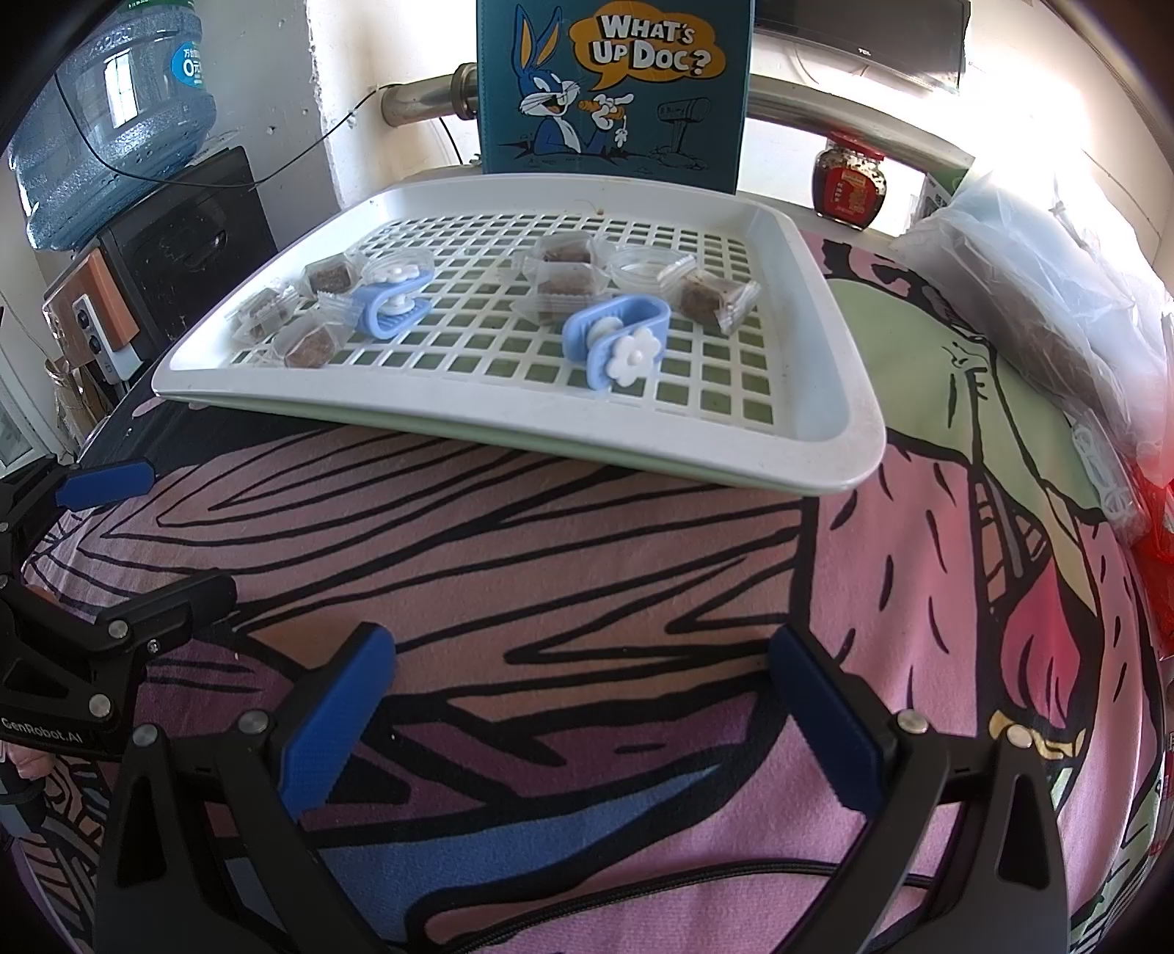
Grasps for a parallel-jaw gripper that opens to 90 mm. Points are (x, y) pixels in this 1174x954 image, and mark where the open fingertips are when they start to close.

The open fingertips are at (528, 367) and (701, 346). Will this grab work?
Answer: Yes

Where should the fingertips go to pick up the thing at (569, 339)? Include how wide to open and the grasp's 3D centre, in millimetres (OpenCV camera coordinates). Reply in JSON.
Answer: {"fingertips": [[502, 356], [721, 349]], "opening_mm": 83, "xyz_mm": [12, -53, 159]}

